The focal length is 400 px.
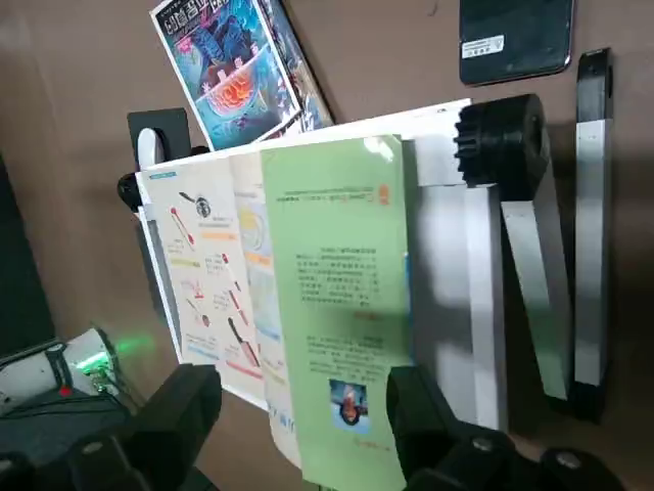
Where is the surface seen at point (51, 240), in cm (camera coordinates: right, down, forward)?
(-95.8, -3.0, 134.6)

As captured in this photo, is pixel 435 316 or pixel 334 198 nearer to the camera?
pixel 334 198

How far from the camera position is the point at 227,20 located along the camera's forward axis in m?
0.449

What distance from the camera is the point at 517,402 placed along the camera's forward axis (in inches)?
13.63

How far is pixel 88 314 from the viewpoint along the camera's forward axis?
4.169 ft

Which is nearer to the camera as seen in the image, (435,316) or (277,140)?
(435,316)

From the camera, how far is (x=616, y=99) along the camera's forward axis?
9.79 inches

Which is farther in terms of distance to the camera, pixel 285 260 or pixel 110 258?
pixel 110 258

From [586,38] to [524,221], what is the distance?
0.504 feet

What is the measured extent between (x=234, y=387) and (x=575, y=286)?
339 mm

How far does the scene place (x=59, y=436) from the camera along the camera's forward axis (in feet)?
3.776

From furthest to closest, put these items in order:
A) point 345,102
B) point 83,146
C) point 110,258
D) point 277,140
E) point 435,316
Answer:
point 110,258 → point 83,146 → point 345,102 → point 277,140 → point 435,316

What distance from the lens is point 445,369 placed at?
24.8 centimetres

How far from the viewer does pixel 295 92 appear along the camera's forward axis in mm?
419

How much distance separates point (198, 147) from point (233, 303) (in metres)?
0.269

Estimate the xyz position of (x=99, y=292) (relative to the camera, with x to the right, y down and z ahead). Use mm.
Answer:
(-657, 121, 1119)

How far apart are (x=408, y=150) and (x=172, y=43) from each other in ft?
1.335

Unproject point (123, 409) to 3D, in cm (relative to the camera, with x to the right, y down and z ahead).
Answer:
(-64.6, 50.0, 122.3)

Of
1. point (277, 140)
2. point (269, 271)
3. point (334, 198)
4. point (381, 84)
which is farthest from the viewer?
point (381, 84)

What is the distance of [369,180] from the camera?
0.211m

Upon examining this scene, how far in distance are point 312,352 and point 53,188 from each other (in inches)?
49.33

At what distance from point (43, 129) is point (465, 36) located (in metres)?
1.208

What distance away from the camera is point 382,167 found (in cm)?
20.6
